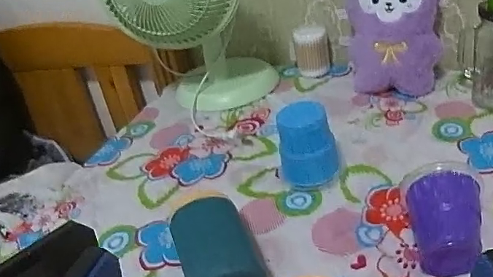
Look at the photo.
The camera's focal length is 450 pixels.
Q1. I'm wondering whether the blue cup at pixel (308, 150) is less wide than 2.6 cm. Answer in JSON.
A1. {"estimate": false}

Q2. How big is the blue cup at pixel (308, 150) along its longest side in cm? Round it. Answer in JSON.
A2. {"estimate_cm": 9}

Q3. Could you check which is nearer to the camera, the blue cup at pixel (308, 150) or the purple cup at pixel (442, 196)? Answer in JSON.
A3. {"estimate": "purple cup"}

